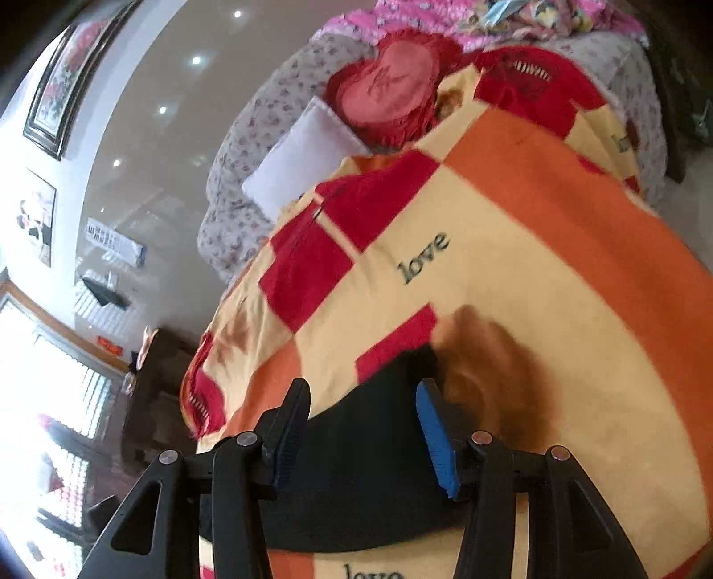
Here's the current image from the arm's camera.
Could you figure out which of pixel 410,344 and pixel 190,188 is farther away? Pixel 190,188
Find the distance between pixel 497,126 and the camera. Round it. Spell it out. Eighteen centimetres
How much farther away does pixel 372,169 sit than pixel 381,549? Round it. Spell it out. Thirty-four centimetres
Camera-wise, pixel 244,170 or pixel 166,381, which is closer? Pixel 244,170
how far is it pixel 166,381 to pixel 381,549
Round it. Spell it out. Two hundred fifty-seven centimetres
